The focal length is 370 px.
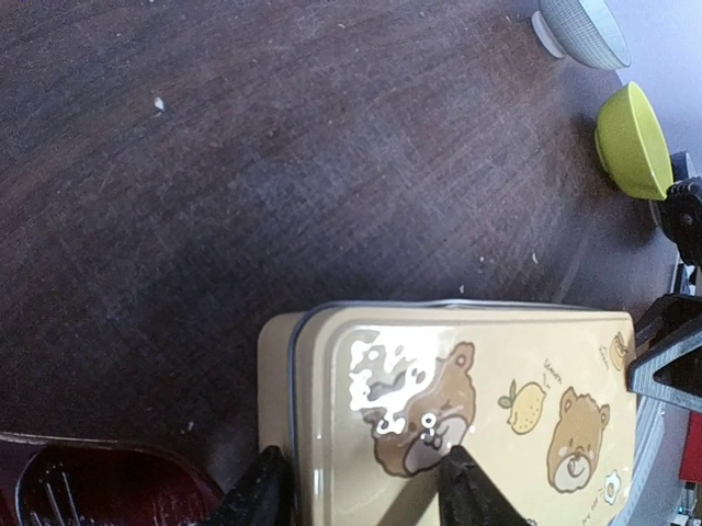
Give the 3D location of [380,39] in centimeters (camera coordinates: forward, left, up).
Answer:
(16.2, -1.0, 11.9)

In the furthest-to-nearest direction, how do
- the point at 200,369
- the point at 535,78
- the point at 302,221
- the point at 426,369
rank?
the point at 535,78 → the point at 302,221 → the point at 200,369 → the point at 426,369

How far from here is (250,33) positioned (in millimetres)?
128

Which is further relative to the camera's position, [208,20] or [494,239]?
[494,239]

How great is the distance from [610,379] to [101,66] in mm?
256

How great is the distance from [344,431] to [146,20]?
162 mm

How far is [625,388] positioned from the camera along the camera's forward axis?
6.11 inches

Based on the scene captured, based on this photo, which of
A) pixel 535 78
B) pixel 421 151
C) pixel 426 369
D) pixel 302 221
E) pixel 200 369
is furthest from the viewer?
pixel 535 78

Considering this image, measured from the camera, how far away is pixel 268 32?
0.434ft

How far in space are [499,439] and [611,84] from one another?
1.488 ft

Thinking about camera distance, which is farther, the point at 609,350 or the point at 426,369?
the point at 609,350

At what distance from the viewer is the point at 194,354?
11.1cm

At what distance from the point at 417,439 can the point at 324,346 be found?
3.6 centimetres

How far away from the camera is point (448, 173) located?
0.570 feet

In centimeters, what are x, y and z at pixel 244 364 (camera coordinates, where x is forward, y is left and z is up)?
(11.9, 4.0, -3.1)

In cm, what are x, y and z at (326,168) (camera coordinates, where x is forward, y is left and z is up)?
(14.1, 1.3, 4.2)

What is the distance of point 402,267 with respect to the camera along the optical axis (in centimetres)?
15.5

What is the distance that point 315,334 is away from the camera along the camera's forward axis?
81 mm

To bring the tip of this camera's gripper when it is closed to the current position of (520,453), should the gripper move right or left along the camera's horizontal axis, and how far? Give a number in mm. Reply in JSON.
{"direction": "right", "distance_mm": 53}

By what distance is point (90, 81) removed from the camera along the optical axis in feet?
0.317

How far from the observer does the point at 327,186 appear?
14.1 cm

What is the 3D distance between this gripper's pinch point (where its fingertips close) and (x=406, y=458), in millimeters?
14

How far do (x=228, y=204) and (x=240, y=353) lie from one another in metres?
0.051

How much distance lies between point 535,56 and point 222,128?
0.259m

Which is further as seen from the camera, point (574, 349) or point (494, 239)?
point (494, 239)

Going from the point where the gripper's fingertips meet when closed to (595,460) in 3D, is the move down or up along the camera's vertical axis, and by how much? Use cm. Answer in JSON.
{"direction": "down", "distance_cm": 3.4}

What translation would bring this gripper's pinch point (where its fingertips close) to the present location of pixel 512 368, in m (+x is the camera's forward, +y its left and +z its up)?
(0.016, -0.048, 0.023)
